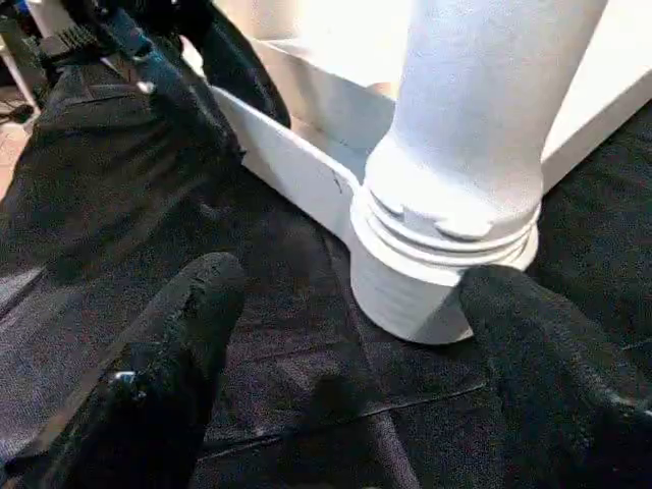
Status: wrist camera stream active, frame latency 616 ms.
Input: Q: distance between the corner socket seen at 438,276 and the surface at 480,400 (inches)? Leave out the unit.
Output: 2
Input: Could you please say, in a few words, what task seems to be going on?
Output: Assembling white plastic parts
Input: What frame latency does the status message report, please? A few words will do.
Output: 616 ms
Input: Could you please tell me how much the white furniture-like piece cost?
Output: Can't tell from the photo.
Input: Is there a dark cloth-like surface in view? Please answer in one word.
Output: Yes
